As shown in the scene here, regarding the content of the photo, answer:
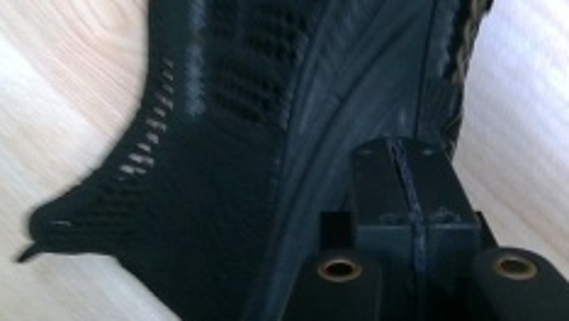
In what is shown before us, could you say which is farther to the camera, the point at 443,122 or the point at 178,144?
the point at 178,144

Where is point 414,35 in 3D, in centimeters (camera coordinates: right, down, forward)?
(3.1, -2.9, 12.0)

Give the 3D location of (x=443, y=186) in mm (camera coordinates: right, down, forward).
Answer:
(28, 4, 89)

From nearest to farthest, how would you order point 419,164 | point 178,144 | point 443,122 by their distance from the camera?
point 419,164 → point 443,122 → point 178,144

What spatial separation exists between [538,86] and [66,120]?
0.590 ft

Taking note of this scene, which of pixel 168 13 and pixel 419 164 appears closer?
pixel 419 164

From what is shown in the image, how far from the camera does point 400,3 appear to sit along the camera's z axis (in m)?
0.12

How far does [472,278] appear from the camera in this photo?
2.72 inches

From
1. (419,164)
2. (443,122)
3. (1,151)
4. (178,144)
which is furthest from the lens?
(1,151)

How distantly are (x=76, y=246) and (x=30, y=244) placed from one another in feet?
0.06

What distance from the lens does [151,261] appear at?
0.651 feet

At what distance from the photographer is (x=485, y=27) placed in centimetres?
19.4

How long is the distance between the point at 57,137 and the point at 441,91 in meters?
0.15

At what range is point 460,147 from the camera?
196 millimetres

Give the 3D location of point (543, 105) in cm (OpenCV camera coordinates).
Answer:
(10.0, -2.1, 19.3)

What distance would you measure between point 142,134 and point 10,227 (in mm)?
61

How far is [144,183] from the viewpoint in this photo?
0.20m

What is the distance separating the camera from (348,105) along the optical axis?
0.13m

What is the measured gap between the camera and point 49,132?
0.21 metres

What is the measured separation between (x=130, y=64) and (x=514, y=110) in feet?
0.48

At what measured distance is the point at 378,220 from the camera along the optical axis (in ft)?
0.27

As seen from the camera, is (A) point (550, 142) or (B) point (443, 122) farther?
(A) point (550, 142)

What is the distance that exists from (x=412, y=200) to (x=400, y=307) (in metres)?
0.02
